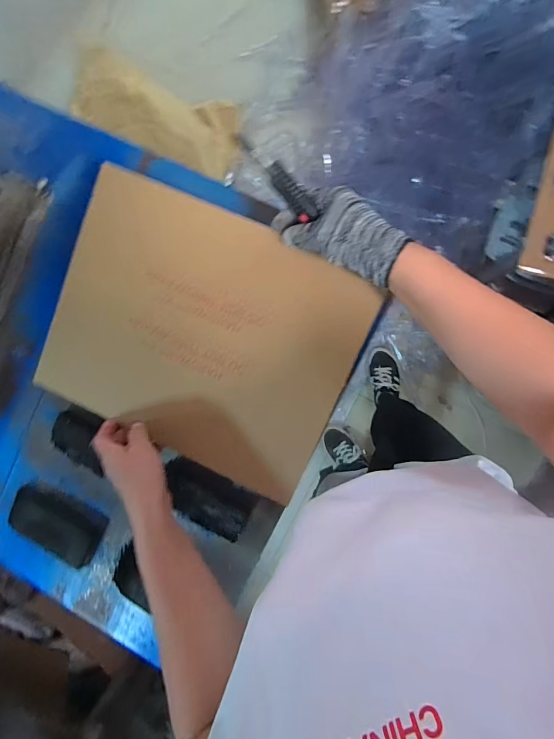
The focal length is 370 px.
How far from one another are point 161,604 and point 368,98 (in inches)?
55.91

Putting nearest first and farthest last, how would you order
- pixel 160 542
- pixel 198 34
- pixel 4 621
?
pixel 160 542 < pixel 4 621 < pixel 198 34

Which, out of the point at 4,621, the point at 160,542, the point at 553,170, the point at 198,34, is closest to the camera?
the point at 160,542

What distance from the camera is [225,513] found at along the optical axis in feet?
1.713

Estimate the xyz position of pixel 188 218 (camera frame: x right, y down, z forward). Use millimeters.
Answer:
(-109, -186, 456)

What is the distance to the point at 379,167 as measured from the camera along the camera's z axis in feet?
4.056

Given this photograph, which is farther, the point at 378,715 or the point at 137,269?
the point at 137,269

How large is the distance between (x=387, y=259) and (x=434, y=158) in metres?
1.066

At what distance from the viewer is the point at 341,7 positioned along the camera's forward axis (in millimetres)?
1222

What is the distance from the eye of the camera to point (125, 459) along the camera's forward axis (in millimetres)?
421

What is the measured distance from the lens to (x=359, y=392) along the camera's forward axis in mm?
1489

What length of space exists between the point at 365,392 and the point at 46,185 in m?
1.179

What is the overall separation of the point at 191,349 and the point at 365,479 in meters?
0.264

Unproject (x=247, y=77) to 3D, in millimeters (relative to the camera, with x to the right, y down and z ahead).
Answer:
(-125, -1235, 1571)

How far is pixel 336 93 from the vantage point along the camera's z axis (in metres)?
1.213

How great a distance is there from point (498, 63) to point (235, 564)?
58.93 inches

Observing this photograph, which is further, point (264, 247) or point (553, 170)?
point (553, 170)

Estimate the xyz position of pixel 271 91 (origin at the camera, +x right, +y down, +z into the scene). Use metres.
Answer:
(-0.024, -1.185, 1.587)

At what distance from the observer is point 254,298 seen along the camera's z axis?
0.460m

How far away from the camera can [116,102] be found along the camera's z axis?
1.497m

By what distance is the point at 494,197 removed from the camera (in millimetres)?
1149

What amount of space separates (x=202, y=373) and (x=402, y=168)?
112.0 cm
